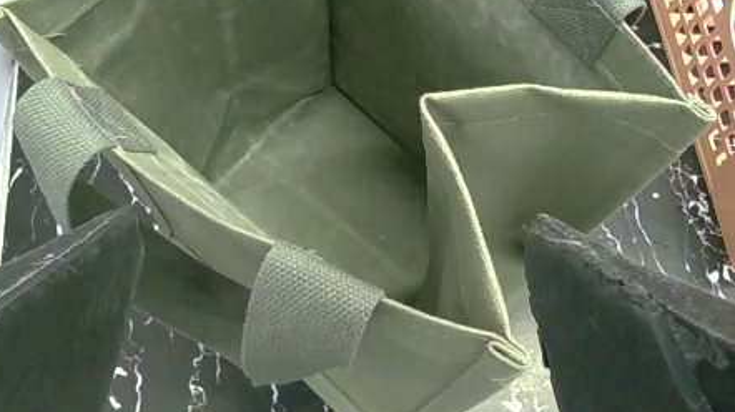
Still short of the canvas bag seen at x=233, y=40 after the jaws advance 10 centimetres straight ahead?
yes
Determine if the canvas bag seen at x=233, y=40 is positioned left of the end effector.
yes
